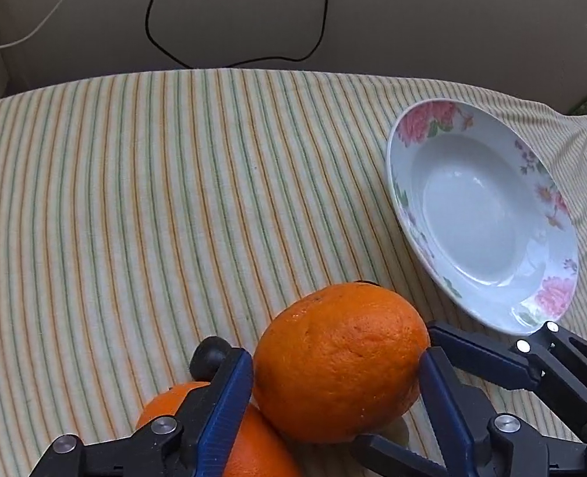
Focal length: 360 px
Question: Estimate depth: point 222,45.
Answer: About 0.410 meters.

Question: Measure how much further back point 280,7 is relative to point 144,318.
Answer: I'd say 0.215 meters.

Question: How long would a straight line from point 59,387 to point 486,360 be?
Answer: I get 0.199 meters.

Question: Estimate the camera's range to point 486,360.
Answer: Its depth is about 0.132 meters.

